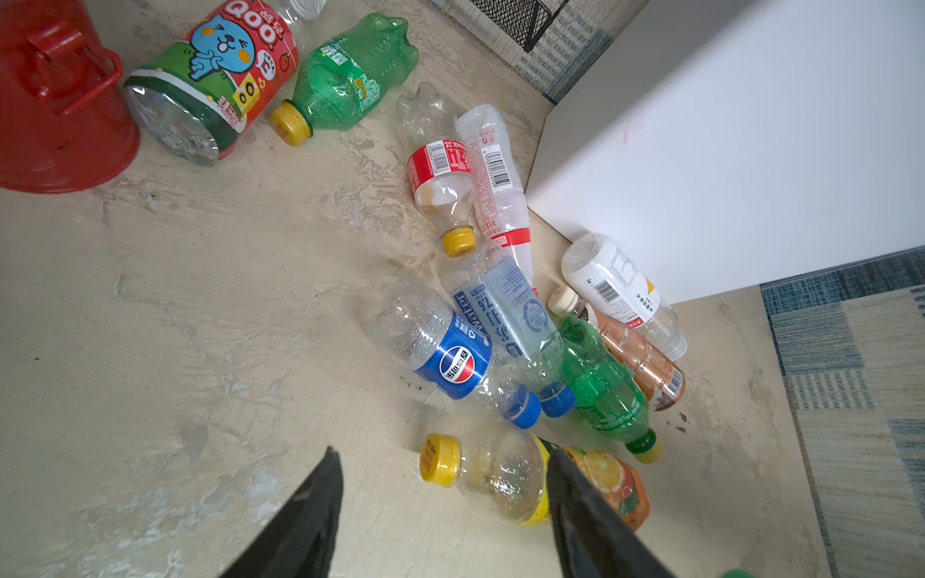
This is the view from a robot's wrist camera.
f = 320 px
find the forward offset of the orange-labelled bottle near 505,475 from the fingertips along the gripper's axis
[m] 0.090 m
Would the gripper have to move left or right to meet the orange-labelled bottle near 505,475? Right
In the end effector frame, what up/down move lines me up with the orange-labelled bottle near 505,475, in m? Down by 0.139 m
